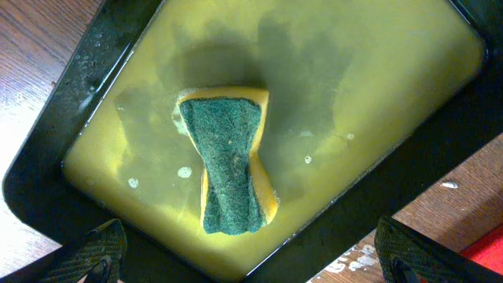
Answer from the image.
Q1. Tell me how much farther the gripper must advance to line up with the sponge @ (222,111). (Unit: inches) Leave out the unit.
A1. 2.4

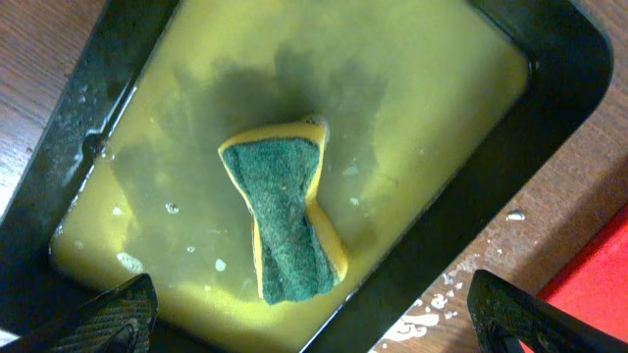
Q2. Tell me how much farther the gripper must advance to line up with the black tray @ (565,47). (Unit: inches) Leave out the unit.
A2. 3.3

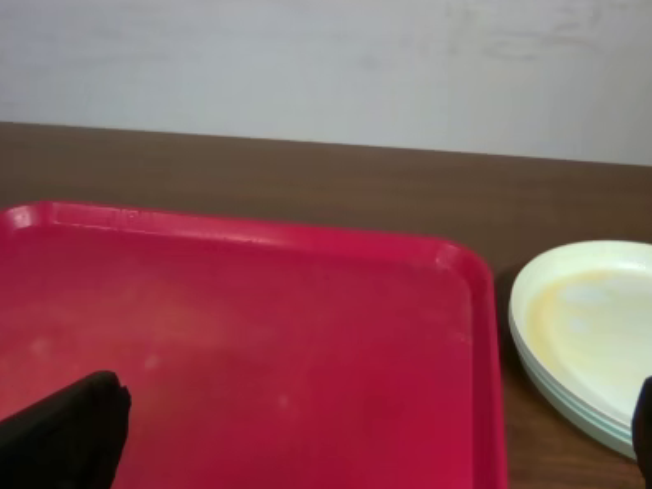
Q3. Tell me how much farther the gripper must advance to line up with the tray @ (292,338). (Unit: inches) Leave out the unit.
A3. 8.2

